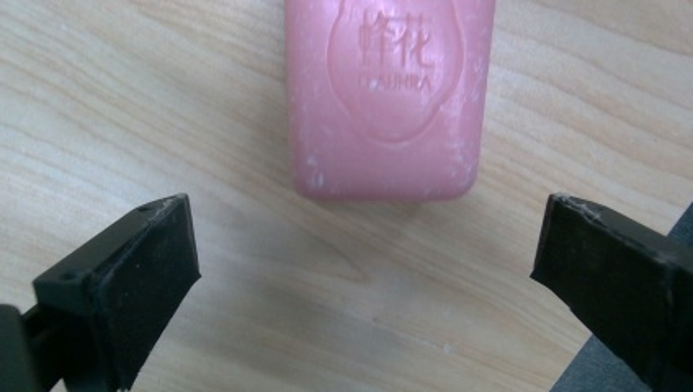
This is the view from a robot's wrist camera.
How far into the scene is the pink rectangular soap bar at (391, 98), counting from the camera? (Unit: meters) It's 0.086 metres away.
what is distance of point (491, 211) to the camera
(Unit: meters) Close to 0.127 metres.
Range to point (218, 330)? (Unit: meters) 0.132 metres, roughly.
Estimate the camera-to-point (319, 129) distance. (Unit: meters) I'd say 0.087 metres.
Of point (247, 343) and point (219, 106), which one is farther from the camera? Point (247, 343) sits farther back.
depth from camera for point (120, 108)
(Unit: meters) 0.109 metres.
